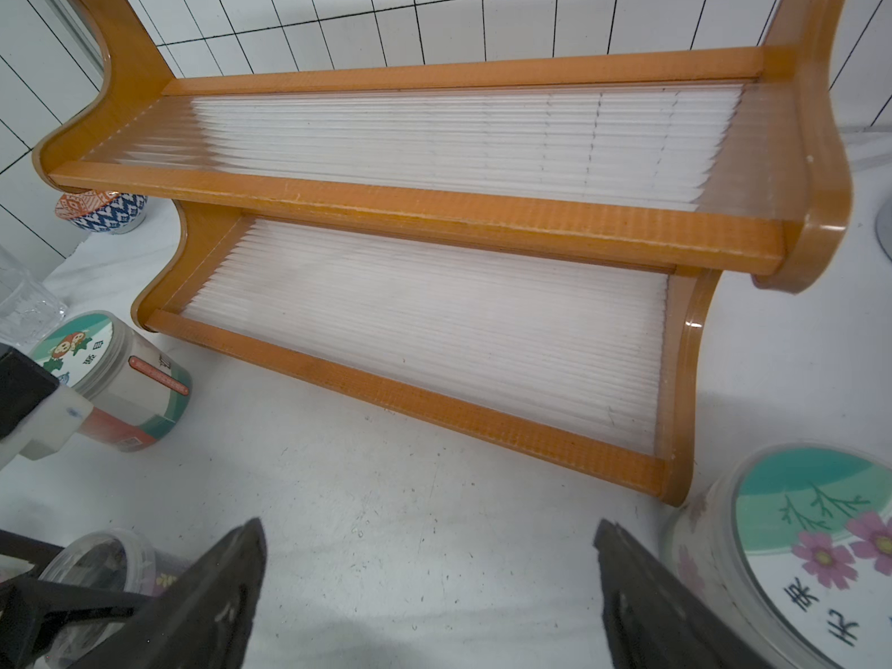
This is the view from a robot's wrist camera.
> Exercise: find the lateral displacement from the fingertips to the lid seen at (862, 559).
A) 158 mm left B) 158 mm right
B
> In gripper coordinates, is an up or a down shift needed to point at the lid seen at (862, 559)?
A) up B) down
B
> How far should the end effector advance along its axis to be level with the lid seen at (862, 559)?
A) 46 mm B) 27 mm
B
